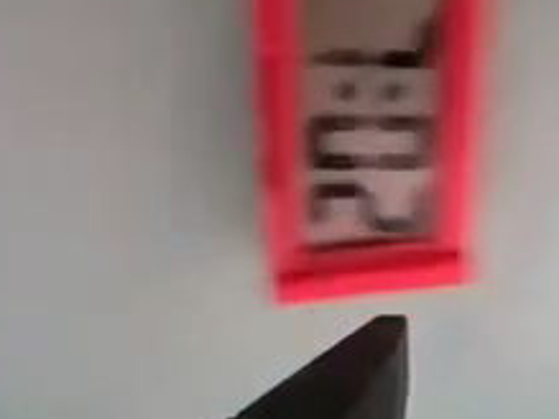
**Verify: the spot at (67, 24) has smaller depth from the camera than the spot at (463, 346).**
yes

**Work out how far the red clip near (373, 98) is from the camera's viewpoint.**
roughly 12.9 centimeters

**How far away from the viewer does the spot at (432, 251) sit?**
roughly 14.3 centimeters

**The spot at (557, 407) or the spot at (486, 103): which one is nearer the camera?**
the spot at (486, 103)

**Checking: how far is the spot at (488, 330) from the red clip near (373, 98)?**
roughly 6.6 centimeters

